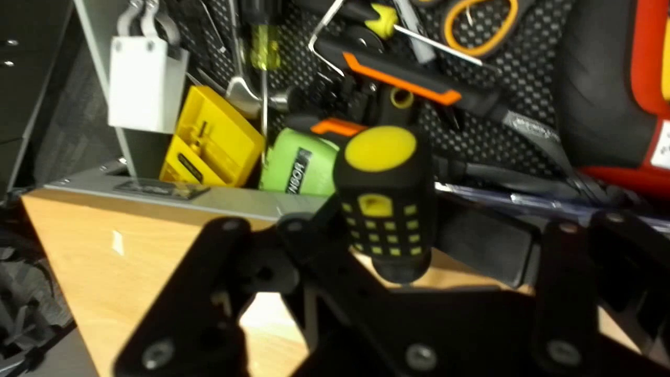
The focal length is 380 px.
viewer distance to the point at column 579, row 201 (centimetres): 30.9
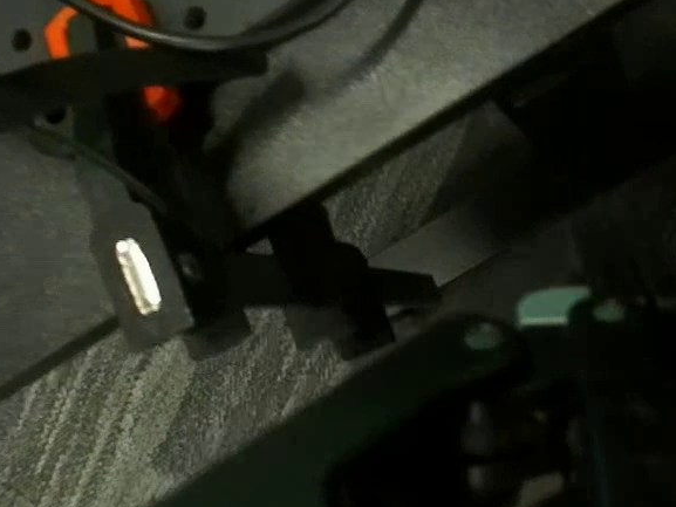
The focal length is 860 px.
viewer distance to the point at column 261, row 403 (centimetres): 102.1
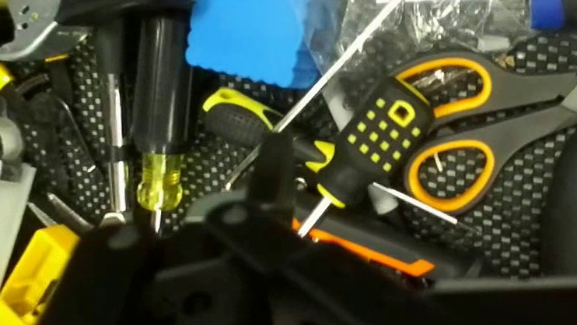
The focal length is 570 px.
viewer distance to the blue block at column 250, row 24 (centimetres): 30.0
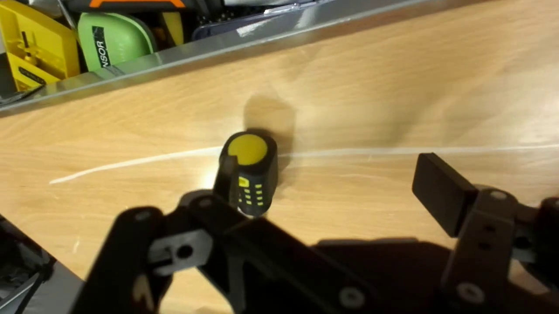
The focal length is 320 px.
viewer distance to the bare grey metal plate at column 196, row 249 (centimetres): 10.5
